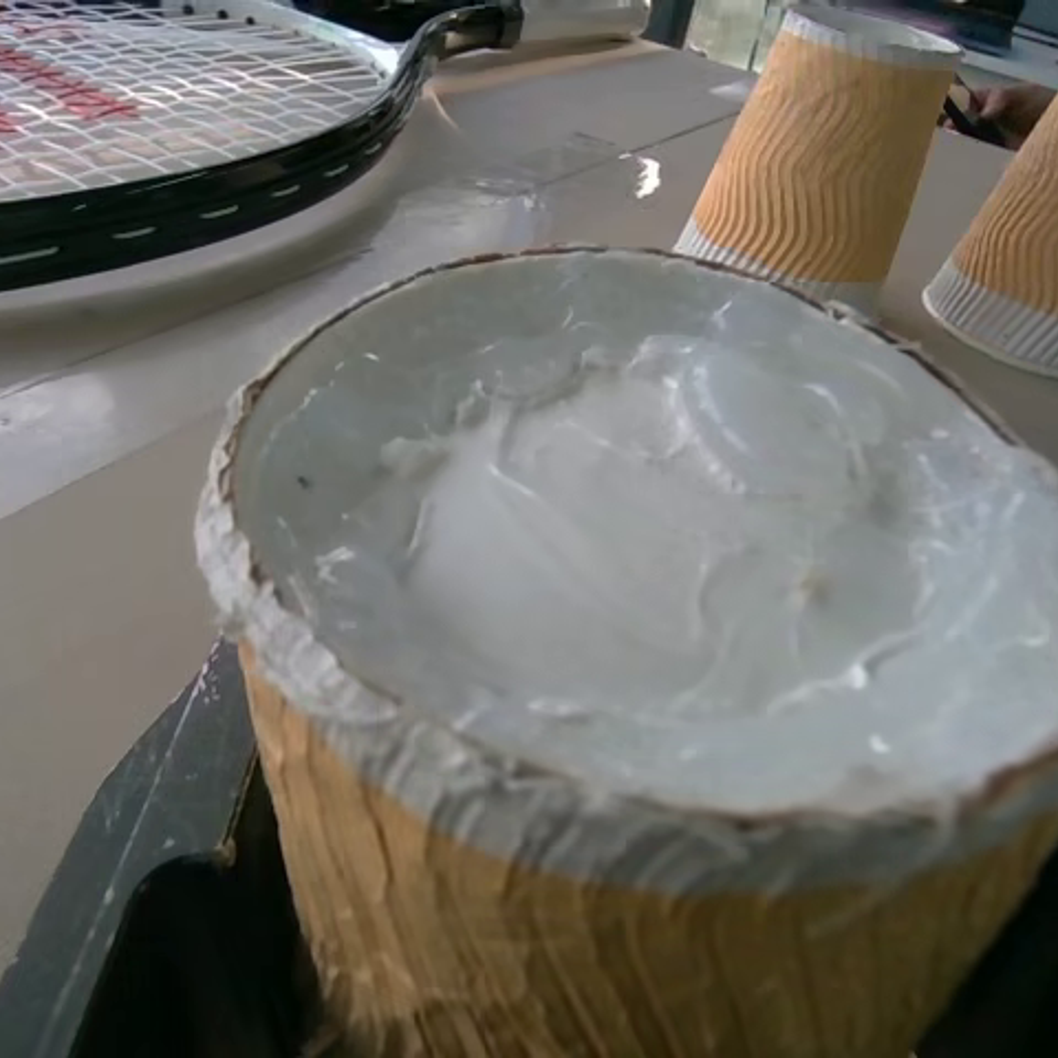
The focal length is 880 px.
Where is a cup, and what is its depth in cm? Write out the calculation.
Location: (810, 188)
Edge pixels: (736, 120), (918, 180)
Size in the image = sqrt((918 - 736)**2 + (180 - 120)**2) = 192 px
Physical size ~ 5.7 cm
Distance = focal length * physical size / size in the image = 880 * 5.7 / 192 = 26.1 cm
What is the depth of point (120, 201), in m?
0.210
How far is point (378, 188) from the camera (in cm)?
31.3
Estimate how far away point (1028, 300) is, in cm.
27.8
